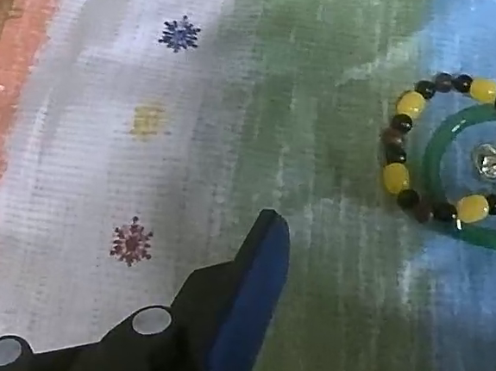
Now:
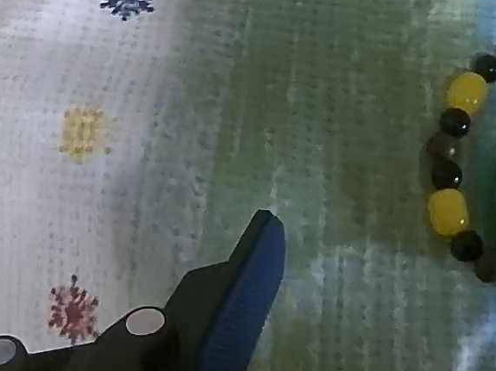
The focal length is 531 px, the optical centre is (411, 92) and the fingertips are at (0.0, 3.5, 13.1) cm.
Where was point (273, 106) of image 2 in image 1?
[280, 110]
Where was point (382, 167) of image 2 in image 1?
[354, 151]
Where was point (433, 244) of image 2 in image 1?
[386, 200]
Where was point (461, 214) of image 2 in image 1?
[404, 178]
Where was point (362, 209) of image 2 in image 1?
[339, 176]
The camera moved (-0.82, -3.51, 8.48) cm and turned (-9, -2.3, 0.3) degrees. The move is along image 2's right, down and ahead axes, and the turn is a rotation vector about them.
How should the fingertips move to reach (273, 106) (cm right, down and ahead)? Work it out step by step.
Same point in image 1: (280, 110)
Lens distortion: small
Corrected for the turn = (280, 110) rotated by (9, 2.3, -0.3) degrees = (301, 27)
Disparity in y = 27 − 106 = -79 px
Pixels from centre = 27 − 92 = -65 px
Depth = (focal length × move down − pixels from centre × move ahead) / disparity = (531 × (-3.51) − (-65) × 8.48) / (-79) = (-1863.81 − (-551.2)) / (-79) = -1312.61 / (-79) = 16.6 cm
Right of the camera = (x − centre x) × depth / focal length = (273 − 411) × 16.6 / 531 = -4.3 cm
Down from the camera = (y − centre y) × depth / focal length = (106 − 92) × 16.6 / 531 = 0.4 cm
From the fingertips = (right, down, depth) − fingertips = (-4.3, 0.4, 16.6) − (0.0, 3.5, 13.1) = (-4.3, -3.1, 3.5) cm
Between the fingers? no
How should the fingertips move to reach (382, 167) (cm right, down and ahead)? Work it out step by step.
Same point in image 1: (354, 151)
Lens distortion: small
Corrected for the turn = (354, 151) rotated by (9, 2.3, -0.3) degrees = (376, 68)
Disparity in y = 68 − 167 = -99 px
Pixels from centre = 68 − 92 = -24 px
Depth = (focal length × move down − pixels from centre × move ahead) / disparity = (531 × (-3.51) − (-24) × 8.48) / (-99) = (-1863.81 − (-203.52)) / (-99) = -1660.29 / (-99) = 16.8 cm
Right of the camera = (x − centre x) × depth / focal length = (382 − 411) × 16.8 / 531 = -0.9 cm
Down from the camera = (y − centre y) × depth / focal length = (167 − 92) × 16.8 / 531 = 2.4 cm
From the fingertips = (right, down, depth) − fingertips = (-0.9, 2.4, 16.8) − (0.0, 3.5, 13.1) = (-0.9, -1.1, 3.7) cm
Between the fingers? no
